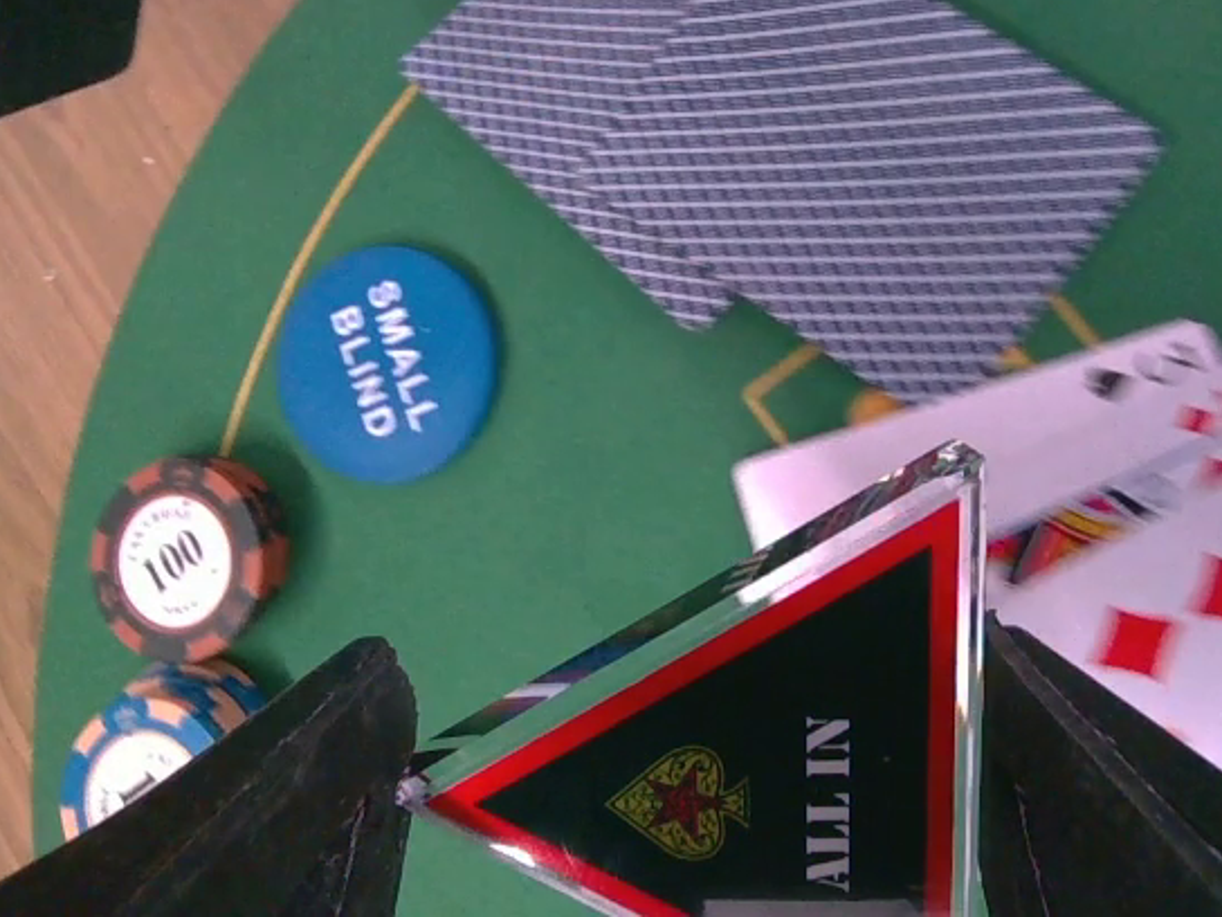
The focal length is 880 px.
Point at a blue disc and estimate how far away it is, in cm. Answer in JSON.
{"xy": [389, 333], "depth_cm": 17.7}
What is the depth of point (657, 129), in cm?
16.8
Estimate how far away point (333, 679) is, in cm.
8.0
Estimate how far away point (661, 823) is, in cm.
8.6
